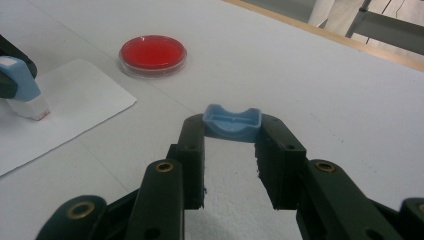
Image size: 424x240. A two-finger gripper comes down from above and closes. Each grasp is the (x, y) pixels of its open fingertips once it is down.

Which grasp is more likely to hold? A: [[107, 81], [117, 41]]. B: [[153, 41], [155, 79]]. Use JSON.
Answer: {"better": "B", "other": "misses"}

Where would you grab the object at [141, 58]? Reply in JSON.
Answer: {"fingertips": [[115, 59], [189, 56]]}

